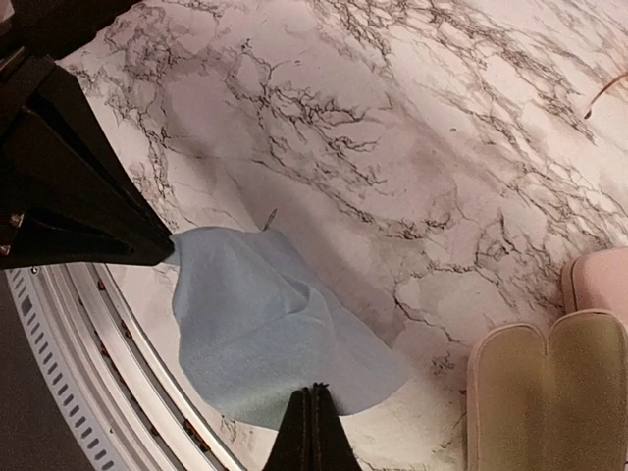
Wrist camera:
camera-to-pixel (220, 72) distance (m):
0.283
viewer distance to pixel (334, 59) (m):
0.270
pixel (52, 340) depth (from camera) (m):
0.234
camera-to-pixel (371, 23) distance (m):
0.278
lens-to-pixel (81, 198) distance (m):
0.084
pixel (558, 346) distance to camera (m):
0.164
